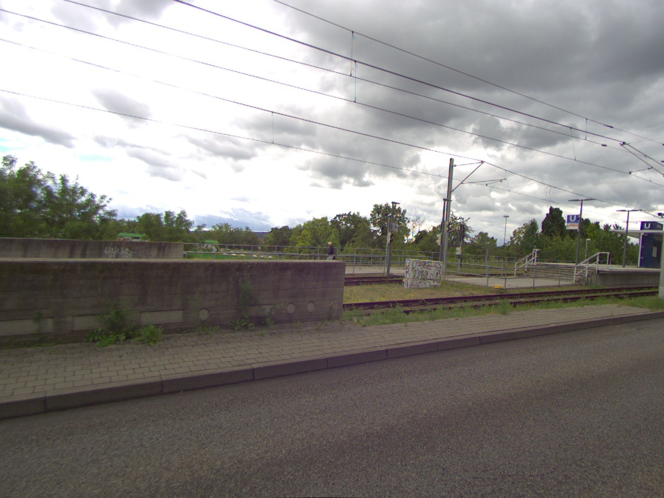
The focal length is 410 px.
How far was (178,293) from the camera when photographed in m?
5.94

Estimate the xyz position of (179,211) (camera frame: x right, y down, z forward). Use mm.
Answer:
(-10761, -2583, 28642)

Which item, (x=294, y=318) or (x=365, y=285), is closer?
(x=294, y=318)

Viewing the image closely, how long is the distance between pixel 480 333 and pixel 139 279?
212 inches

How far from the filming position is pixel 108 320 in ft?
17.9

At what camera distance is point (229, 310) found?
252 inches

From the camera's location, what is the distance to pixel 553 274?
24495 mm

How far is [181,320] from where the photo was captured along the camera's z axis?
19.6 feet

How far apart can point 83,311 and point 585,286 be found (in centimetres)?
2267

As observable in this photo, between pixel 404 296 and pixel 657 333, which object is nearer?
pixel 657 333

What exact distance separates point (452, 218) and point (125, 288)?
253 ft

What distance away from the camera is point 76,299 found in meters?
5.22

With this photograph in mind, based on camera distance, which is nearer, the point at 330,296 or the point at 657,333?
the point at 330,296

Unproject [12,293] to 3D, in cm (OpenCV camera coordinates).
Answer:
(-385, 51, 485)

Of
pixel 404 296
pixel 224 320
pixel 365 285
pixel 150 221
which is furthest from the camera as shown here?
pixel 150 221

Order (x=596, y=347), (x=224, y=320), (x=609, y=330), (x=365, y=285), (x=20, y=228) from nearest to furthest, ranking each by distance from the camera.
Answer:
(x=224, y=320), (x=596, y=347), (x=609, y=330), (x=365, y=285), (x=20, y=228)

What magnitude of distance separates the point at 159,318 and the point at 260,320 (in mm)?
1536

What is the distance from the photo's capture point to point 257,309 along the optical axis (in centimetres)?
668

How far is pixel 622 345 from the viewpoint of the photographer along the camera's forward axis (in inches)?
274

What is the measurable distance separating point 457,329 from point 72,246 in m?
14.3

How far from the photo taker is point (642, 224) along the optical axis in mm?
34354

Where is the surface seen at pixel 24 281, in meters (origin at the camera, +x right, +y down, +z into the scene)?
(-3.75, 0.38, 4.90)

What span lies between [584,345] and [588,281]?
67.2 ft
